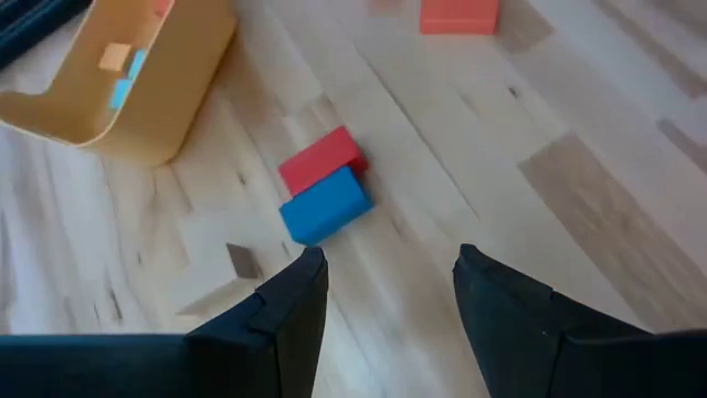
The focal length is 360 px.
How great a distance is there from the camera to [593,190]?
0.239m

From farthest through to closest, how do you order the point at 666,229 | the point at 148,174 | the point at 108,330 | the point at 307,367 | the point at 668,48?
the point at 148,174
the point at 108,330
the point at 668,48
the point at 666,229
the point at 307,367

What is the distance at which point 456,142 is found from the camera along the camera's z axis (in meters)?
0.272

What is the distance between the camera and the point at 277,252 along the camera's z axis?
28.5 centimetres

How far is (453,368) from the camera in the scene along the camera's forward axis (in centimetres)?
23.4

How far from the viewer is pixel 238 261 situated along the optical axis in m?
0.269

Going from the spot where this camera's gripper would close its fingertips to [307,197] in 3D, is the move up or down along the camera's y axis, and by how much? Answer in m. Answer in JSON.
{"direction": "up", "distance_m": 0.023}

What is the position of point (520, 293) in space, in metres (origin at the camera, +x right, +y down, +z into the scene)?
(0.034, 0.019, 0.073)

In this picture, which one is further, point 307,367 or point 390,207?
point 390,207

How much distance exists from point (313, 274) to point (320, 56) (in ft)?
0.923

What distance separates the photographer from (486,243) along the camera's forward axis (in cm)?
24.8

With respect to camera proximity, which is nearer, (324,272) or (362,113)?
(324,272)

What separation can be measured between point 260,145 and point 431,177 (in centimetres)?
15.1

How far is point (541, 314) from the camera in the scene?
6.4cm

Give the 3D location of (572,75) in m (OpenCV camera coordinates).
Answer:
(0.160, -0.094, 0.262)

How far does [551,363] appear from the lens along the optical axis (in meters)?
0.060

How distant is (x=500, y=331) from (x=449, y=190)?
0.194 m

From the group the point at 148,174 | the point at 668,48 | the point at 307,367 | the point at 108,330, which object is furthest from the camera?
the point at 148,174

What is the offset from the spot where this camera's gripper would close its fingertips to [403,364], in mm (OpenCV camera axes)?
(22, 91, 133)

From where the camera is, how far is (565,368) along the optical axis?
2.26 inches

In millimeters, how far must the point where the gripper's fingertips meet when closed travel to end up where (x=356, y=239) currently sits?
163

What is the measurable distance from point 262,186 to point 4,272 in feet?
0.933

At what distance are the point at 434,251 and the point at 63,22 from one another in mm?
506

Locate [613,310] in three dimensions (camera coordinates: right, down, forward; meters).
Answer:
(0.160, 0.067, 0.220)

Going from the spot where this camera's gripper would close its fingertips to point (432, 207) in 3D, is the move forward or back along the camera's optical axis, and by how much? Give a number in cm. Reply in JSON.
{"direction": "forward", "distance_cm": 15.5}

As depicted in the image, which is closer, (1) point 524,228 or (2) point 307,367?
(2) point 307,367

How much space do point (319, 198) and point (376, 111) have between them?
0.303 ft
